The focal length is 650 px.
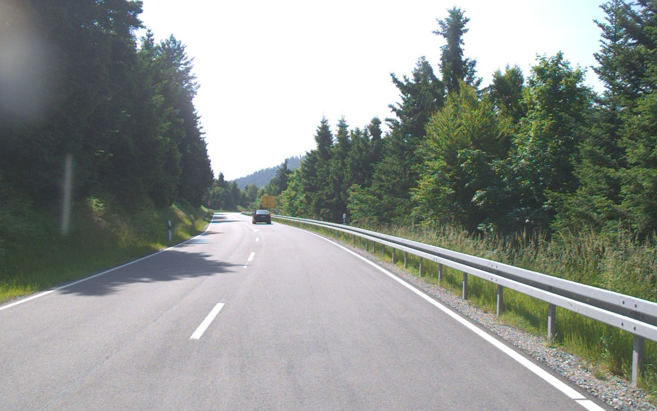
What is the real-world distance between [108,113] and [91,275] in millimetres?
13532

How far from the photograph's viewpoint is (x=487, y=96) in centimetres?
3269

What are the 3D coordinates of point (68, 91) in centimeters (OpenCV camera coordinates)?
(-950, -397, 2397)

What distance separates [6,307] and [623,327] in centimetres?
949

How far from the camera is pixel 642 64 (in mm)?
19560

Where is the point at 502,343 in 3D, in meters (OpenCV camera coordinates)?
(2.01, 1.52, 7.52)

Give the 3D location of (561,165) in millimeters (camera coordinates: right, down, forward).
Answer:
(9947, -1644, 27798)

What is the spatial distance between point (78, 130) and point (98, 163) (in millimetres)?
4207

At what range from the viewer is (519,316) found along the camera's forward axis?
9.07 m

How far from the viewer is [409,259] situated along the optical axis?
17901 millimetres

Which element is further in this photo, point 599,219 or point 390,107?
point 390,107

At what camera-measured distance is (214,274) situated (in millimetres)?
15692

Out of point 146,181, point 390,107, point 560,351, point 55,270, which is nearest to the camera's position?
point 560,351

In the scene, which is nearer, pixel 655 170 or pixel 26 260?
pixel 655 170

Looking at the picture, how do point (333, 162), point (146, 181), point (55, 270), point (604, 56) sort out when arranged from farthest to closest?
point (333, 162), point (146, 181), point (604, 56), point (55, 270)

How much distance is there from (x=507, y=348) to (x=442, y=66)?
33.8 meters

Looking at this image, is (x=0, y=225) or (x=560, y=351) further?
(x=0, y=225)

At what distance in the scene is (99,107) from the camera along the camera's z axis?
27.3m

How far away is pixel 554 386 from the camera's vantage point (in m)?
5.70

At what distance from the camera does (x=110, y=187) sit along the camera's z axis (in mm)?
37831

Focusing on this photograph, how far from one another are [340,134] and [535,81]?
49725 millimetres

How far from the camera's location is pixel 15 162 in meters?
23.0

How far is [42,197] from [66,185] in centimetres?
100
